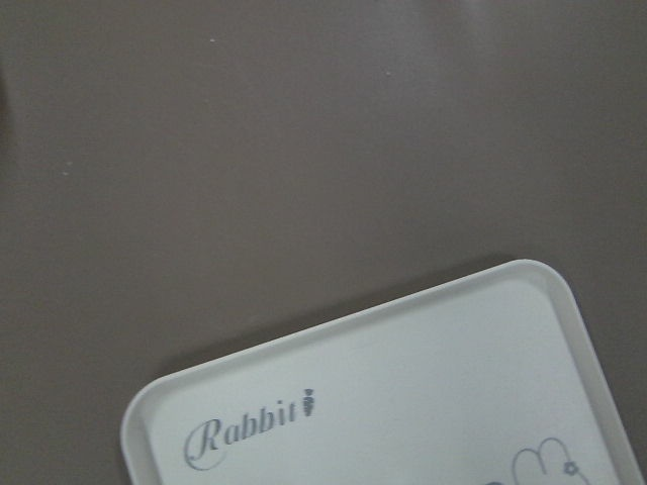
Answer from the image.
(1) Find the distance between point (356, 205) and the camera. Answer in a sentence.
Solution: The distance between the lens and point (356, 205) is 0.325m.
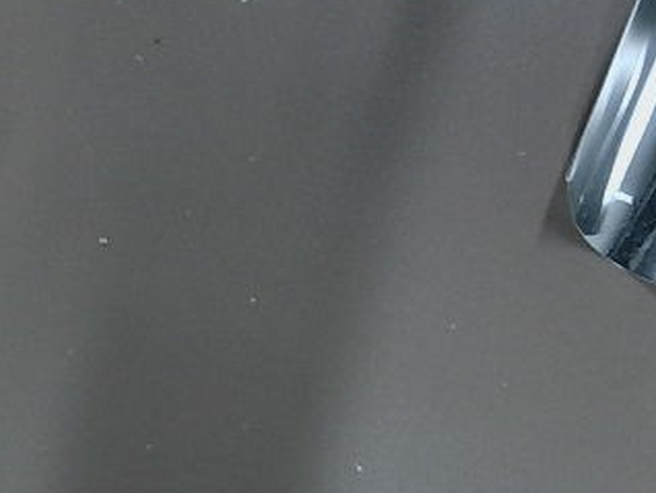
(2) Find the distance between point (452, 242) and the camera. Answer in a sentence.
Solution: The distance between the lens and point (452, 242) is 0.326m.
